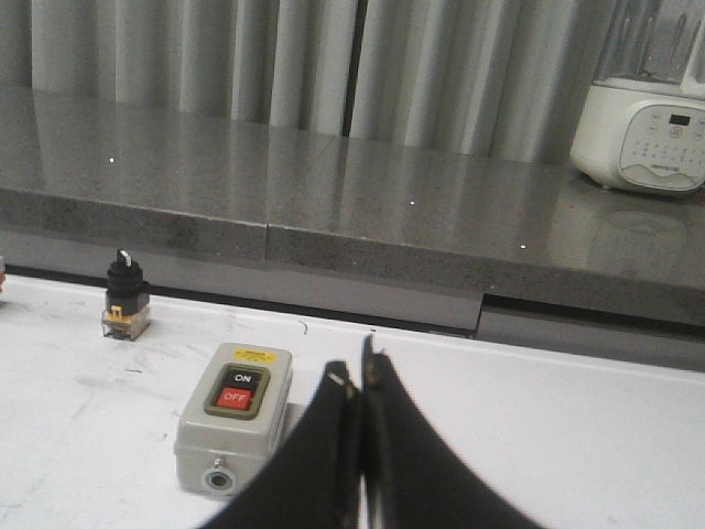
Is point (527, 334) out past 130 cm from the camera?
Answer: no
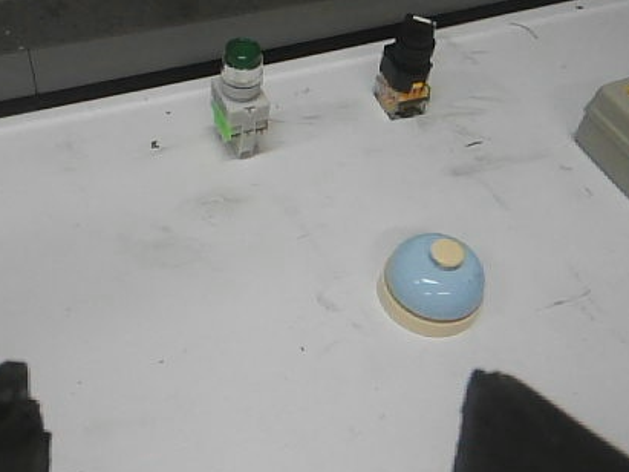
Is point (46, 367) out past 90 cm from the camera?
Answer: no
